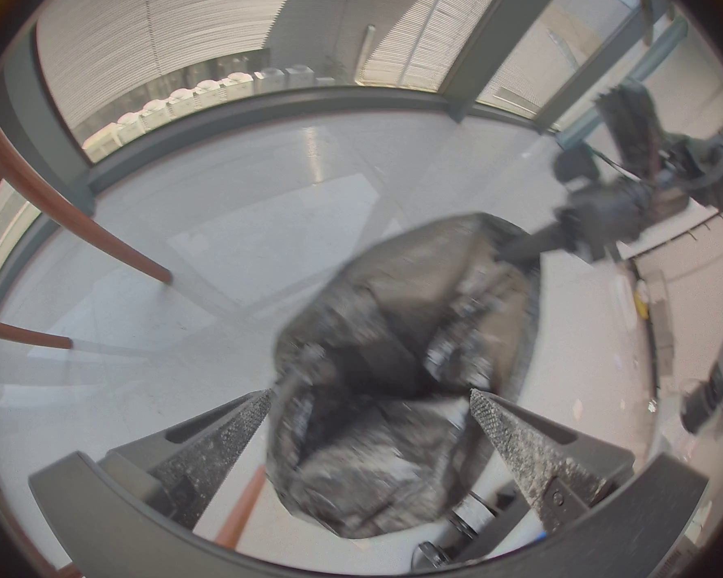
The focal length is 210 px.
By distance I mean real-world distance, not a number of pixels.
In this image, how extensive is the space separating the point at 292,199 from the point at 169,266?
1.018 ft

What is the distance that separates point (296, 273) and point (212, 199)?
0.282 m

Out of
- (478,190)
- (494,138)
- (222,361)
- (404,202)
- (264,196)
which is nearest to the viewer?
(222,361)

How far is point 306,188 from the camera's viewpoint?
48.5 centimetres

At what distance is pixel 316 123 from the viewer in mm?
572

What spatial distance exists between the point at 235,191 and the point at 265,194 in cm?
7.5

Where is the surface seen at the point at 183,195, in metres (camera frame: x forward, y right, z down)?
(0.396, -0.430, -0.227)

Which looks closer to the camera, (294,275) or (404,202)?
(294,275)

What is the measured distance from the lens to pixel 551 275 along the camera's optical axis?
67.3 centimetres

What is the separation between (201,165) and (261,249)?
0.323 meters

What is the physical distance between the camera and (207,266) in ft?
1.225

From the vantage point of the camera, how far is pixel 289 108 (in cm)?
51.7

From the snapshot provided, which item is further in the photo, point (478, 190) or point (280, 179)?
point (478, 190)

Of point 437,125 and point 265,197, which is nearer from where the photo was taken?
point 265,197

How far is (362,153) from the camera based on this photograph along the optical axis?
57.2cm

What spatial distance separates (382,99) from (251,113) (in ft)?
1.581

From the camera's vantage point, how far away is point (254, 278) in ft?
1.292

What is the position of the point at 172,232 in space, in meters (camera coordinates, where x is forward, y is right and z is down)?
(0.368, -0.419, -0.127)

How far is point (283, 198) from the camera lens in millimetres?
462

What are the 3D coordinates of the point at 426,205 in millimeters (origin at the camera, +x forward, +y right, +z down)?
(570, 184, -237)

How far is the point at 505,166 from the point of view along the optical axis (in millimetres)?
825

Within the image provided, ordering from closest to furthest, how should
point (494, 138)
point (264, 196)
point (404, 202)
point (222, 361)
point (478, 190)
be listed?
point (222, 361), point (264, 196), point (404, 202), point (478, 190), point (494, 138)

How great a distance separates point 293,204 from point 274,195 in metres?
0.052
